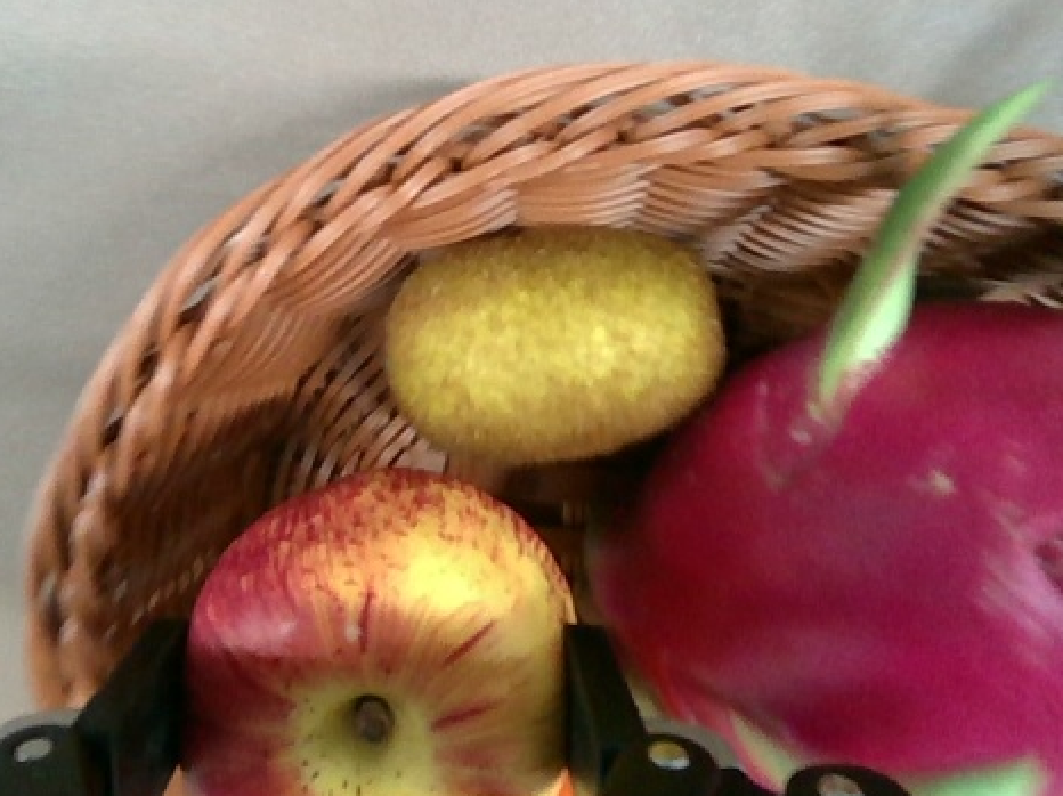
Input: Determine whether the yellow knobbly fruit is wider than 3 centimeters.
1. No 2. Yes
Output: 2
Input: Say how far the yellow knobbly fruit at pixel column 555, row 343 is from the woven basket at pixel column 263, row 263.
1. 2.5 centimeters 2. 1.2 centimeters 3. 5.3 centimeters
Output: 3
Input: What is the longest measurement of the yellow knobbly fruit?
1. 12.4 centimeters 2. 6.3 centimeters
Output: 2
